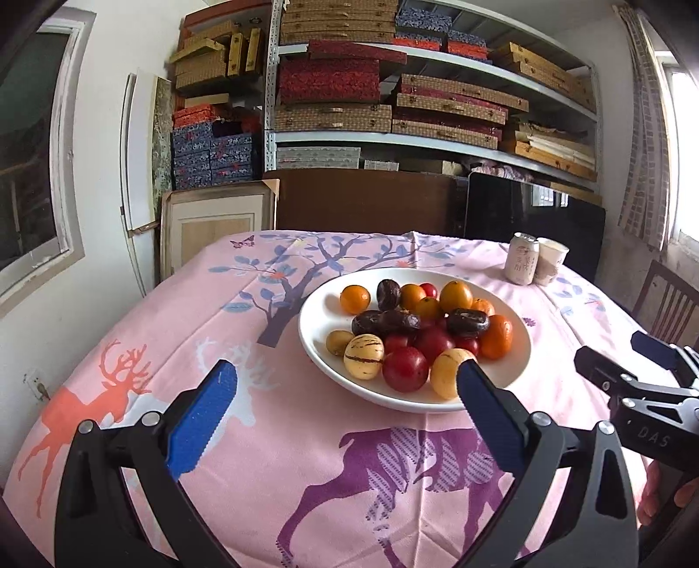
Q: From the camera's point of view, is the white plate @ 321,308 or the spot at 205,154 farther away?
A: the spot at 205,154
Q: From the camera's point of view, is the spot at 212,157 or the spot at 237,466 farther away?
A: the spot at 212,157
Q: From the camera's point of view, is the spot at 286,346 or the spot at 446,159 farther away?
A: the spot at 446,159
